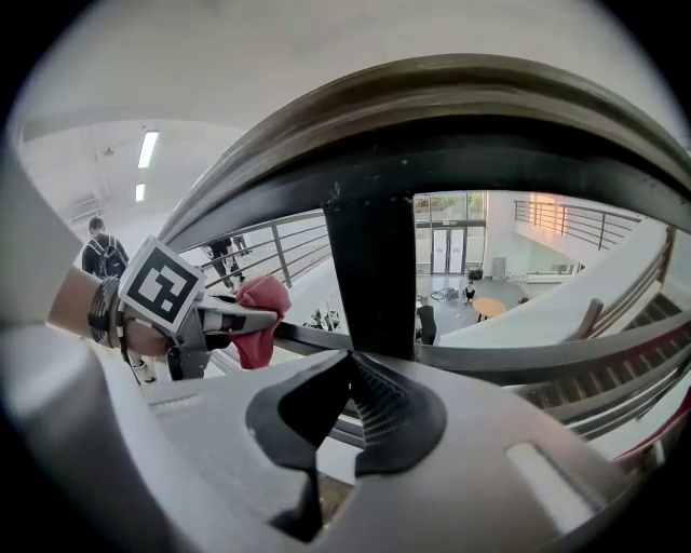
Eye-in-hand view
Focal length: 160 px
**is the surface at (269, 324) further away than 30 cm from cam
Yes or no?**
No

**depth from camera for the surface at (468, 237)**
648 cm

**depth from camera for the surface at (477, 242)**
637 cm

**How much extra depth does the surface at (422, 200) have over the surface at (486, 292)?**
98 cm

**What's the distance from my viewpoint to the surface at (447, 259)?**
721 cm

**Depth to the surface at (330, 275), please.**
252 cm

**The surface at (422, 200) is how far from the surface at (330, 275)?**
636 cm

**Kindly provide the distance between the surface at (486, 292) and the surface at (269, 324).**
797 cm

